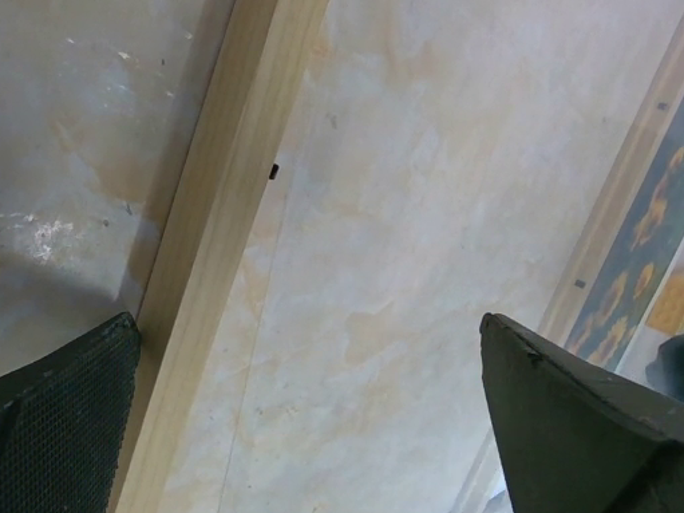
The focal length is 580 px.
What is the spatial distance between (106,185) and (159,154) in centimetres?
1.5

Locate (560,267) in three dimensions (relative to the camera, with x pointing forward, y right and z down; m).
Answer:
(0.389, 0.143, 0.007)

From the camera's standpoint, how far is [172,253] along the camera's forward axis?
0.485 ft

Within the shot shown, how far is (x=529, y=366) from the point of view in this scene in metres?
0.118

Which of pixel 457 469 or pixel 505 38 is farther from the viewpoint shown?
pixel 457 469

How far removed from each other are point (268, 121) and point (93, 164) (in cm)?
4.6

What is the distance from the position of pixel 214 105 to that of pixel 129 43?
0.084 ft

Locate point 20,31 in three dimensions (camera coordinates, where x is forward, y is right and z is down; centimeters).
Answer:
(10.6, -6.1, -4.3)

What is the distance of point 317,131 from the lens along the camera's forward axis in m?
0.175

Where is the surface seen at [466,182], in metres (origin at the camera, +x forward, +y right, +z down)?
(0.252, 0.053, -0.032)

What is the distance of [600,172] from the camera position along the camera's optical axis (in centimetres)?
36.9

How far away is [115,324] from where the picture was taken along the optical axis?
13.2cm

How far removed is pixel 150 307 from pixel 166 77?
5.9 cm

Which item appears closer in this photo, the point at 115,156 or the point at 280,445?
the point at 115,156

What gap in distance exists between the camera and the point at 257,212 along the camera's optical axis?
6.67 inches

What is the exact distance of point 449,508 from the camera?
1.385ft

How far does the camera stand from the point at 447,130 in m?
0.225

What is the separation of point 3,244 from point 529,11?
0.687 feet

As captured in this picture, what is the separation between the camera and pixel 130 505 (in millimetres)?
164

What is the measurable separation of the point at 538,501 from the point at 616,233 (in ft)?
1.237

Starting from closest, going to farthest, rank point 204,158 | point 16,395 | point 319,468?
point 16,395
point 204,158
point 319,468

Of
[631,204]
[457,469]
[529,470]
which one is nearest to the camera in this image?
[529,470]

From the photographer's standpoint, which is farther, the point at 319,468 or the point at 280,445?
the point at 319,468
